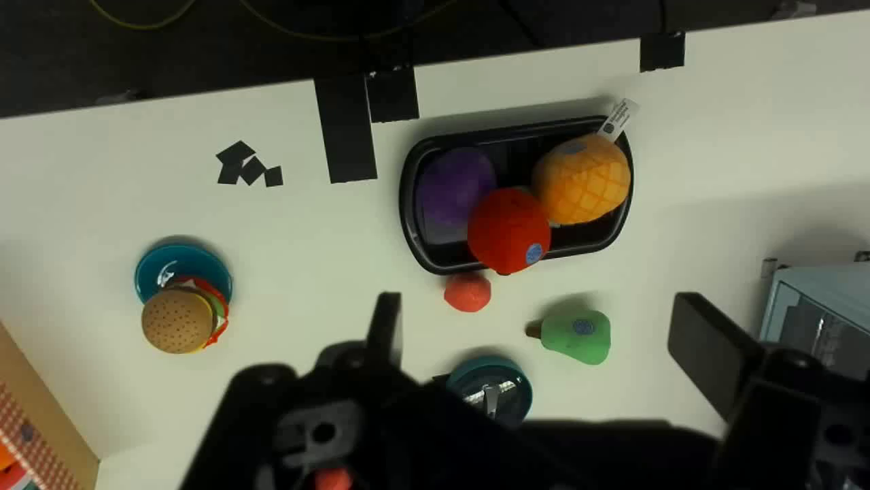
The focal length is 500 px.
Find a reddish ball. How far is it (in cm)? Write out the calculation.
Location: (470, 290)
Opposite edges: (444, 292), (491, 292)
Apparent size = 491 − 444 = 47 px
Real size ≈ 5.2 cm
Depth = focal length × real size / apparent size = 500 × 5.2 / 47 = 55.3 cm
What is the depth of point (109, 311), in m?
0.547
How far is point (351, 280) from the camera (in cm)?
57.4
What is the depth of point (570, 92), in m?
0.523
